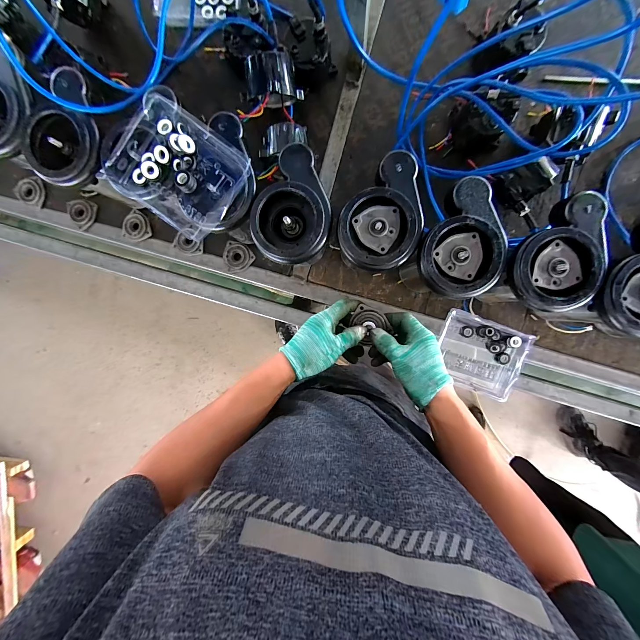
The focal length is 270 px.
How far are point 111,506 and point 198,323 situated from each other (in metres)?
1.290

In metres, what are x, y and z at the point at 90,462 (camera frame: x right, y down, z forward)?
(-1.288, 0.800, 1.512)

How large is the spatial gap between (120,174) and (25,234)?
1.538 feet

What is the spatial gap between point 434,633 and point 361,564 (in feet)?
0.157

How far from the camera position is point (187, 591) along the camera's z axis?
16.3 cm

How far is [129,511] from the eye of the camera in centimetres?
25.3

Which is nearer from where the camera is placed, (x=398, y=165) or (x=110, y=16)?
(x=398, y=165)

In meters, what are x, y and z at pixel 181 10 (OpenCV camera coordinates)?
(-0.291, -0.649, 0.565)

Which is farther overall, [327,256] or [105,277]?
[105,277]

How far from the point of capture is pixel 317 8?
45.5cm

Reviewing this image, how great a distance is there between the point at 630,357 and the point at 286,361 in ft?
2.282

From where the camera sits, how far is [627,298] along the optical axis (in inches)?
14.70

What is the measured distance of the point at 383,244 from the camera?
1.297 ft

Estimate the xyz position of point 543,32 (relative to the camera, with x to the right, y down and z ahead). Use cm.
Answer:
(38.4, -49.3, 46.3)

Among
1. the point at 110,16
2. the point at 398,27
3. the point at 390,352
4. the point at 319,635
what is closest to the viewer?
the point at 319,635

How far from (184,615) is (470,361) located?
1.900 feet

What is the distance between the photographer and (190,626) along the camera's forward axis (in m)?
0.150

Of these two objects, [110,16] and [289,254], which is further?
[110,16]

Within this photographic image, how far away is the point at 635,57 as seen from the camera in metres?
0.505

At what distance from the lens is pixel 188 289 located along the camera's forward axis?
62.1 centimetres

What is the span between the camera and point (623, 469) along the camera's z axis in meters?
1.039

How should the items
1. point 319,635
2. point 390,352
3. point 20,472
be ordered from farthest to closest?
point 20,472 > point 390,352 > point 319,635

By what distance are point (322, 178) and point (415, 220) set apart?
0.886ft
